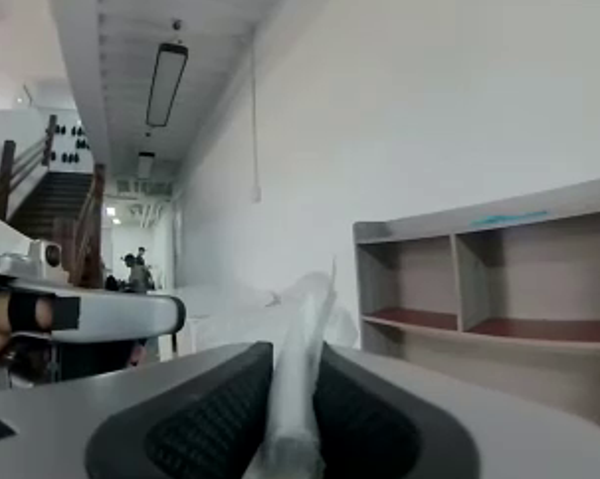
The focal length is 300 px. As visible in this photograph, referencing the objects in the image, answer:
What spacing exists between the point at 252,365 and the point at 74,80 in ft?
9.37

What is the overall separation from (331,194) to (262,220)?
68.2cm

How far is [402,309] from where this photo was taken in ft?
2.73

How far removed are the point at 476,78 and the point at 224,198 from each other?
2105mm

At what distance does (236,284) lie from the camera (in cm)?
216.7

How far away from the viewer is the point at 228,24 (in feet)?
5.93

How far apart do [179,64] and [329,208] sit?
4.902ft

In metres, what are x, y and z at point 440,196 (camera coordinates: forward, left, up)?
(0.742, -0.373, 0.107)

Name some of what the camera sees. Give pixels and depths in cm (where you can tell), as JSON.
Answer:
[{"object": "wrap", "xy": [303, 303]}, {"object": "shelf", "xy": [573, 289], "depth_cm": 47.0}]

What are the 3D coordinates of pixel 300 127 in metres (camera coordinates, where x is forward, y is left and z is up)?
(1.356, 0.000, 0.532)

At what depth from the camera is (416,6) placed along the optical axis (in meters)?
0.72

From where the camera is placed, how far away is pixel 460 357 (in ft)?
2.29

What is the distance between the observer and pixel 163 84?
75.02 inches

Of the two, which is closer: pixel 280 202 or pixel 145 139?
pixel 280 202

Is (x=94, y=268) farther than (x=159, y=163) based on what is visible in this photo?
No

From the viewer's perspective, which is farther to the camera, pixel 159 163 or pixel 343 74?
pixel 159 163

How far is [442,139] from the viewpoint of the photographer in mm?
719

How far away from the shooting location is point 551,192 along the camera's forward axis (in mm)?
494
